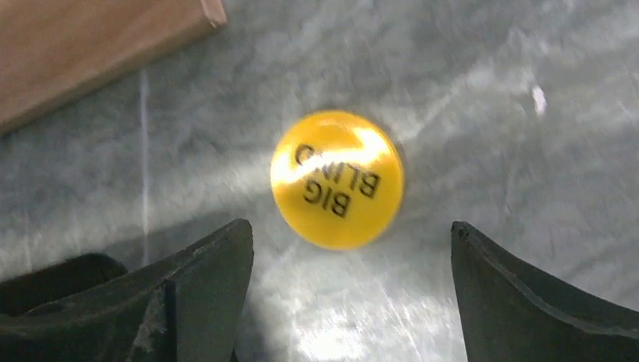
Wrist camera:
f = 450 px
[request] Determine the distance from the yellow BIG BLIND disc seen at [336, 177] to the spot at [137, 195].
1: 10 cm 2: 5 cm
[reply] 1
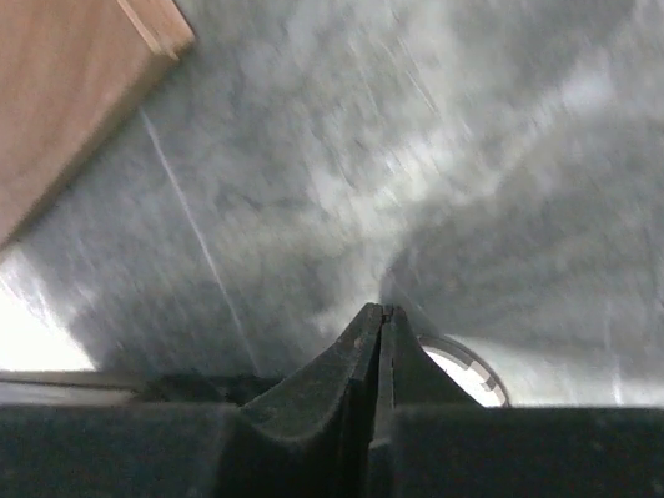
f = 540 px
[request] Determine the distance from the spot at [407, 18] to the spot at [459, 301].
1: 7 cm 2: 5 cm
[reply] 1
